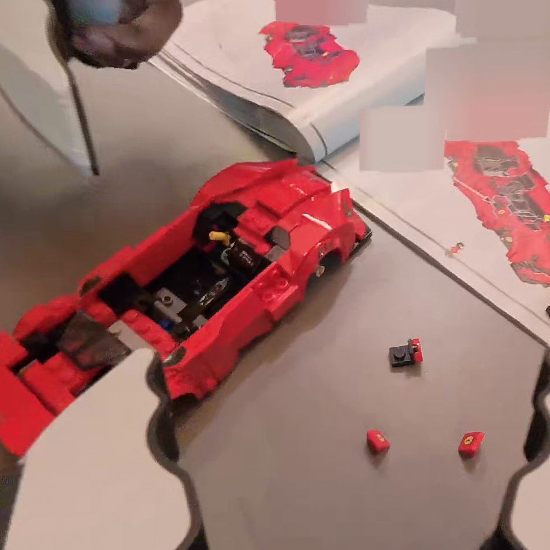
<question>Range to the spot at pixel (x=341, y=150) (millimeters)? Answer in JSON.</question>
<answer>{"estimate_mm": 267}</answer>
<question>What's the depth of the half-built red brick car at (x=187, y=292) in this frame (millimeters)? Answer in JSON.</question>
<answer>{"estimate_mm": 223}</answer>
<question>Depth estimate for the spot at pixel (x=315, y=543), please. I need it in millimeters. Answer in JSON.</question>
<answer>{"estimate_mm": 145}</answer>
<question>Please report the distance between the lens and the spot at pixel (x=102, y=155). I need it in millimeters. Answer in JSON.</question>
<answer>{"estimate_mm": 303}</answer>
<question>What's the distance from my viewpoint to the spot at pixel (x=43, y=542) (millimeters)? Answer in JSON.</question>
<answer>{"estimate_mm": 70}</answer>
